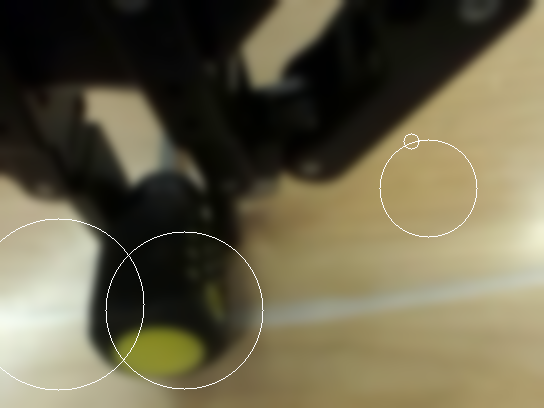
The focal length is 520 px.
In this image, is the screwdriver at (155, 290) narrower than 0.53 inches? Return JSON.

{"result": false}

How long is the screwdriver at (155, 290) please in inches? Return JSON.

{"result_in": 2.3}

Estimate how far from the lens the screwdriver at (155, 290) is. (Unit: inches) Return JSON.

{"result_in": 4.9}

